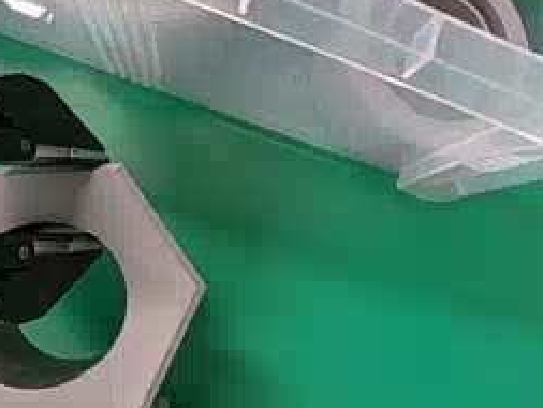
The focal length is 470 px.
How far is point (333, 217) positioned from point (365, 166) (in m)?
0.034

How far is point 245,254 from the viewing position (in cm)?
23.9

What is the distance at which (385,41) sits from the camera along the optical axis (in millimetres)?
116

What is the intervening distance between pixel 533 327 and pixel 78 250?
0.247 metres

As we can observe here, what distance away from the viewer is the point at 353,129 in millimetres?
209

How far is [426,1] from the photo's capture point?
221mm

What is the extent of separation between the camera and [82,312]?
22.4cm

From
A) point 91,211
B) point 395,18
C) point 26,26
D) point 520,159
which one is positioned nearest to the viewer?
point 395,18

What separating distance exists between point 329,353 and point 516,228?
134 millimetres

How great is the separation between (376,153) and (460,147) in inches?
1.93

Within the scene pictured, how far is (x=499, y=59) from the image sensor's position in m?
0.117

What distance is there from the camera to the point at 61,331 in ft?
0.728

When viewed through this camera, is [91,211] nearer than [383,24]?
No

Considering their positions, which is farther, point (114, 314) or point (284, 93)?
point (114, 314)

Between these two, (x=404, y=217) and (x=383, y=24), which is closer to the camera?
(x=383, y=24)

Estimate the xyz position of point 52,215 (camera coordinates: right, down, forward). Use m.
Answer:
(-0.069, 0.004, 0.149)

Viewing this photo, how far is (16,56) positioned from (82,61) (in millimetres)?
32

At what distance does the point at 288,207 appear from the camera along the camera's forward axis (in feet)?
0.809

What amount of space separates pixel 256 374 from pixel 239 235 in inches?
2.76

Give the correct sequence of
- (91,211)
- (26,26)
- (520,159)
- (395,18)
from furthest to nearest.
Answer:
(26,26) → (520,159) → (91,211) → (395,18)

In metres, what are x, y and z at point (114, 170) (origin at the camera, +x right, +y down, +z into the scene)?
(-0.050, -0.011, 0.150)

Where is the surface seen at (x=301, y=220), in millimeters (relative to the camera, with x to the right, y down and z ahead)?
(16, 9, 247)

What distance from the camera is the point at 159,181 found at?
237 millimetres
